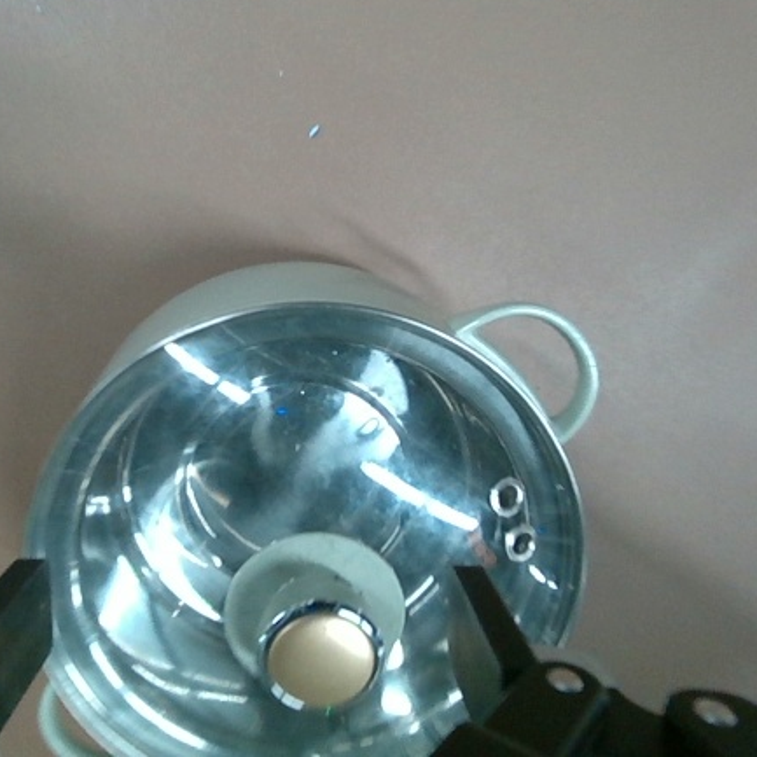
The end effector points straight at the tan knob after shifting 1.9 cm to the right and 5.2 cm down.
Lining the jaws up with the handle at [570, 420] requires a translation of 13.2 cm to the right and 1.7 cm up.
The forward distance from the fingertips along the gripper's axis to the tan knob is 6.4 cm.
Depth-wise, along the approach, the handle at [570, 420] lies in front of the fingers by 13.6 cm.
